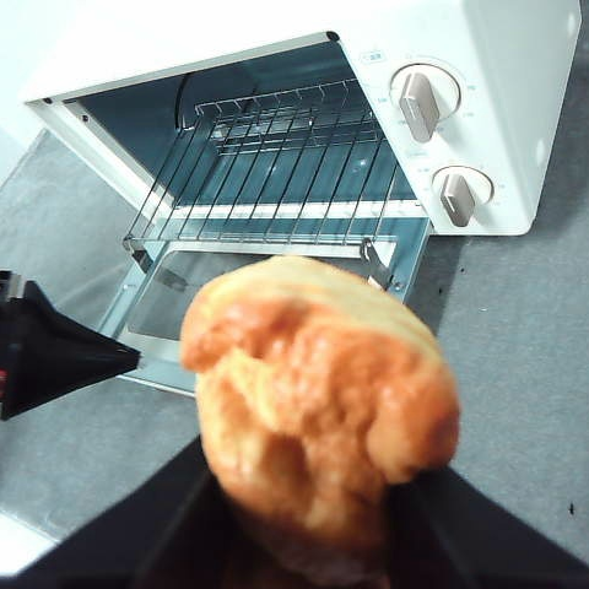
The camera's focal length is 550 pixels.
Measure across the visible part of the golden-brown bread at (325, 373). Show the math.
True span ~ 4.5 cm
Endpoints: (235, 502), (382, 292)
Apparent span = sqrt((382 - 235)**2 + (502 - 292)**2) = 256 px
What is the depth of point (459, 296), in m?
0.395
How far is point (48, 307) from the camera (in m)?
0.384
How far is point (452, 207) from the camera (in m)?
0.333
